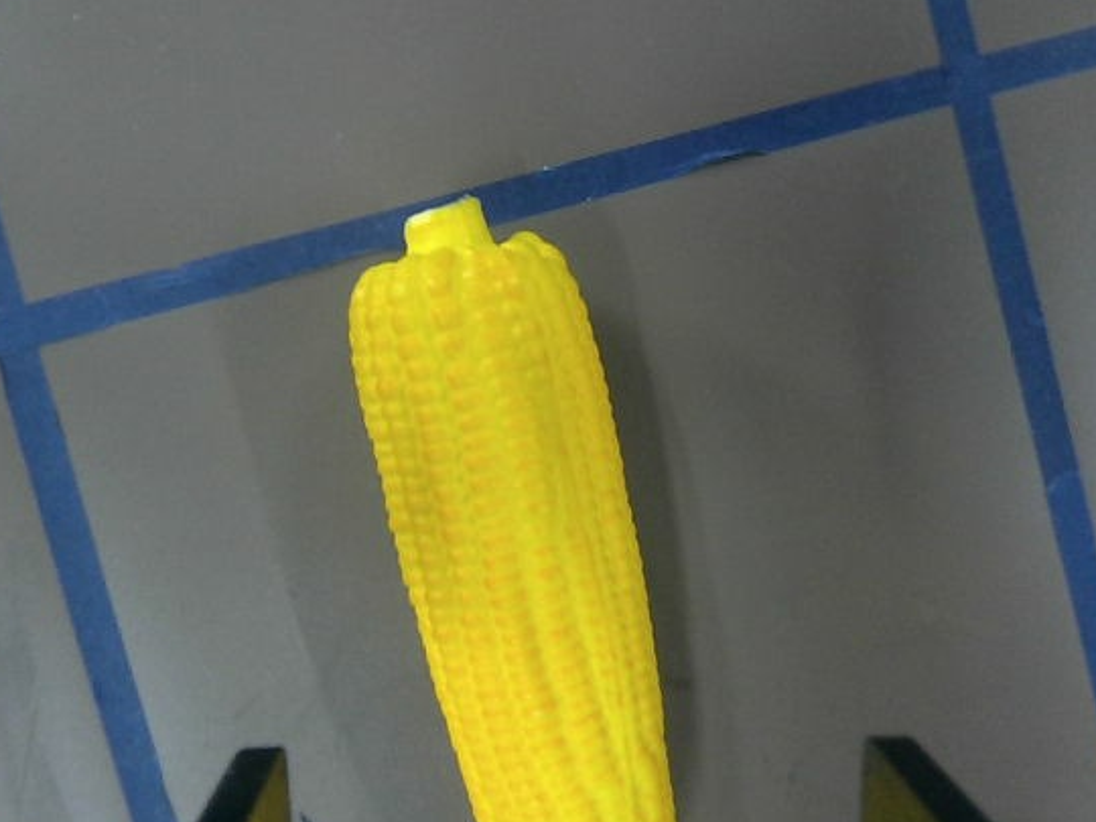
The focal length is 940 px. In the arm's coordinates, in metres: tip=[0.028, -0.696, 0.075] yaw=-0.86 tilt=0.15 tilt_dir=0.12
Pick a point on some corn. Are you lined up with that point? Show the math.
Corn: at (475, 356)
Going straight down, the gripper lands at: (551, 722)
Gap right in the picture ≈ -0.012 m
Gap up in the picture ≈ 0.071 m
Picture right, in the arm's axes = (cos(yaw), sin(yaw)) = (cos(-0.86), sin(-0.86)) = (0.652, -0.758)
Picture up, in the arm's axes = (-sin(yaw), cos(yaw)) = (0.758, 0.652)
Move = gap right · picture right + gap up · picture up = -0.012 · (0.652, -0.758) + 0.071 · (0.758, 0.652) = (0.046, 0.055) m
Target = tip + move = (0.028, -0.696) + (0.046, 0.055) = (0.074, -0.641) m
Length of the move = √(0.046² + 0.055²) = 0.072 m
Lined up (within 0.02 m)? 0.072 ≥ 0.02, so no
